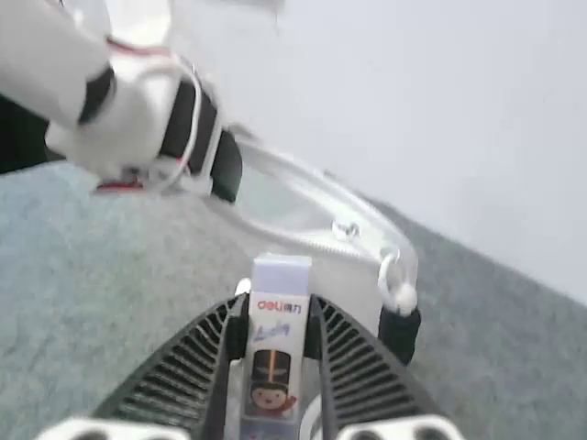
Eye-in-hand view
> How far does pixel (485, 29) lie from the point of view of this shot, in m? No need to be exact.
0.49 meters.
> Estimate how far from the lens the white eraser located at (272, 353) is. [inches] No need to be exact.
5 inches.
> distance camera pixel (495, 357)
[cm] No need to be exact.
41 centimeters.
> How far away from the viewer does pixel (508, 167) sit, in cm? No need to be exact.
53 centimeters.
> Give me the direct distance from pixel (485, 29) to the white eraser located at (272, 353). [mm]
502 millimeters.
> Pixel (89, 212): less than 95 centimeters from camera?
Yes.
